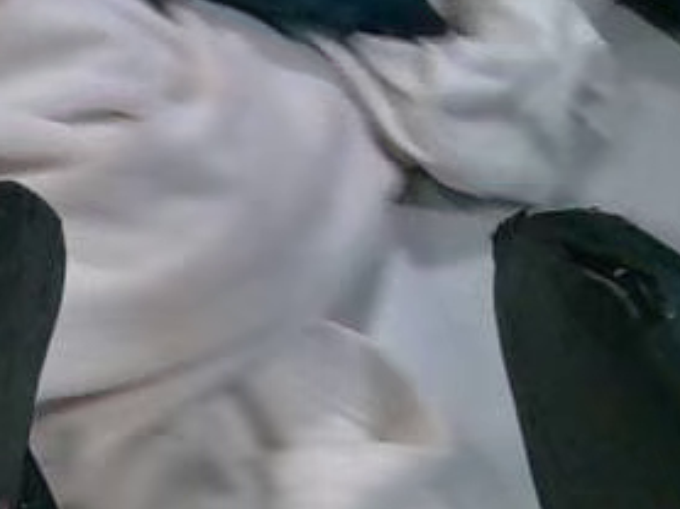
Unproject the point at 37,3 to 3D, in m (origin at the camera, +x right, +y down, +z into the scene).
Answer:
(-0.064, -0.053, 0.200)

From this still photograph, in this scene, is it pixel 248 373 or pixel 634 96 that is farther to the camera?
pixel 634 96

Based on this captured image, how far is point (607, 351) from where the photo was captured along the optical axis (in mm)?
81

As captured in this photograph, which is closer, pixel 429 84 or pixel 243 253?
pixel 243 253

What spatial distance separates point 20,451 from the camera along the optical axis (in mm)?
84

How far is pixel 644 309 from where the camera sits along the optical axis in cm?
7.8

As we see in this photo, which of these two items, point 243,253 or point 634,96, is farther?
point 634,96

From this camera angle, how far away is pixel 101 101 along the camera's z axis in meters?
0.19

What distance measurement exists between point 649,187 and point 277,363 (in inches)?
5.70

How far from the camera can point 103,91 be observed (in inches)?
7.49

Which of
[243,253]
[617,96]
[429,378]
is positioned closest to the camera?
[243,253]

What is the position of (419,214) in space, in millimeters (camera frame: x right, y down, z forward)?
(20, -11, 275)

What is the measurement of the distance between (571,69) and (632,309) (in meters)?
0.21

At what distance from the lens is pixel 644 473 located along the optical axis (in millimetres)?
75

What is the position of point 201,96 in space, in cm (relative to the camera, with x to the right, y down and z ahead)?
(-2.8, -3.2, 19.7)

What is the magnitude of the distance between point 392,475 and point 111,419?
6.1 centimetres

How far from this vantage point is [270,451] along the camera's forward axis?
190mm

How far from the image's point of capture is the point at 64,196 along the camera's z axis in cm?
16.8

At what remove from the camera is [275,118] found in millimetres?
209

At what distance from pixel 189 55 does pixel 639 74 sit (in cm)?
18.1

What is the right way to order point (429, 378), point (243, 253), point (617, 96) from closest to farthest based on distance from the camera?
point (243, 253) < point (429, 378) < point (617, 96)

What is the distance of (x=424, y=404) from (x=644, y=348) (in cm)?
13.8

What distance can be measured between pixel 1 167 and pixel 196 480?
2.56 inches
